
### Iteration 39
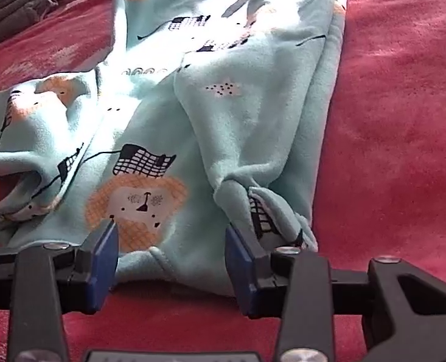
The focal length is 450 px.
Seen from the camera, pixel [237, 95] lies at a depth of 25.8 cm.
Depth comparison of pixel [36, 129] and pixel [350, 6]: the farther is pixel [350, 6].
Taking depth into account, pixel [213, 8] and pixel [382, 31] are 17.2 cm apart.

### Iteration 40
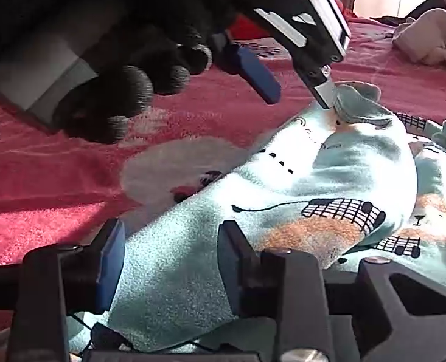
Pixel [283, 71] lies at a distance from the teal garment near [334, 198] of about 32.1 cm.
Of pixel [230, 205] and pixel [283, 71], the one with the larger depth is pixel [283, 71].
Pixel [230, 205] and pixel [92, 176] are 10.9 cm apart.

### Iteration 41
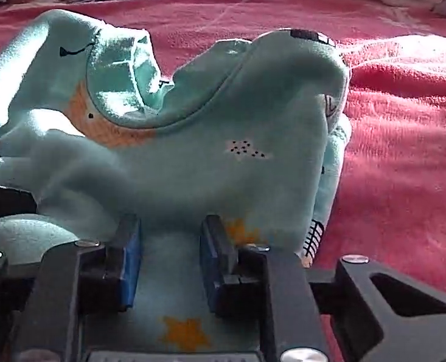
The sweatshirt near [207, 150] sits 18.0 cm from the camera.
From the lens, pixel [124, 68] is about 23.5 cm away.
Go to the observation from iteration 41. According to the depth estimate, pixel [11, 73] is 22.8 cm from the camera.
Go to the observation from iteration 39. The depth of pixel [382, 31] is 31.0 cm.
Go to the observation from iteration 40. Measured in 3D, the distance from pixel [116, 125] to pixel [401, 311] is 15.6 cm.
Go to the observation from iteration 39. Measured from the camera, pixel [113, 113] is 31.7 cm away.
